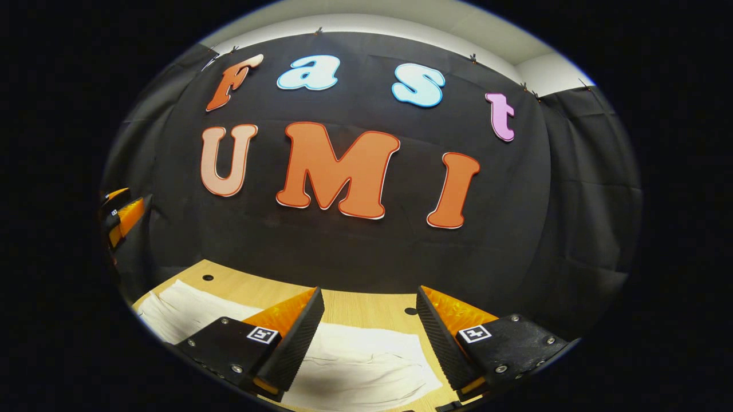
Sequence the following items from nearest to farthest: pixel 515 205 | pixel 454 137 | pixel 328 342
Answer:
pixel 328 342, pixel 454 137, pixel 515 205

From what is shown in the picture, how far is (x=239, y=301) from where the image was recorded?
459 mm

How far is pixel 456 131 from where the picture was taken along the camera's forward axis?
0.537 meters

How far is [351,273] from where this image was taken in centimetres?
63.8

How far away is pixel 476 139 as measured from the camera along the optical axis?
55.1cm

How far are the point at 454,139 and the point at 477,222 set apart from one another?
0.371 m

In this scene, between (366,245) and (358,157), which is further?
(366,245)

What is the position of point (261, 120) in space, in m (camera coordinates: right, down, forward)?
(-0.336, -0.327, 0.448)

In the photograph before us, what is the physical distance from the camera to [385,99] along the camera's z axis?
0.481 m

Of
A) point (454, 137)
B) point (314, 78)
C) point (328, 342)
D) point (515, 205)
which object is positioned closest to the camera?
point (328, 342)

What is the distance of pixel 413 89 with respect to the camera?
1.573 ft

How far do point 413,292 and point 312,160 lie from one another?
2.283ft

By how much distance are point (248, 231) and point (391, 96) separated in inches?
27.73

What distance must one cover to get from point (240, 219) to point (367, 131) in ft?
1.764

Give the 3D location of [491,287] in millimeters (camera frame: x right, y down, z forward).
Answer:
(674, 476, 752)

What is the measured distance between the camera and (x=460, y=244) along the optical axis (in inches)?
25.77

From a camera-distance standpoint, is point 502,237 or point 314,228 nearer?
point 314,228

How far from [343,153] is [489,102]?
667 millimetres

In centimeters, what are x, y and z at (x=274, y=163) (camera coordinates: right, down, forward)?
(-28.6, -16.3, 49.9)

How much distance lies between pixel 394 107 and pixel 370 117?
0.291ft

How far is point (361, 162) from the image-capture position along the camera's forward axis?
53.0cm

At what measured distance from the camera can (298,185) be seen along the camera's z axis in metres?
0.525

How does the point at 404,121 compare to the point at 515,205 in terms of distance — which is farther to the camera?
the point at 515,205
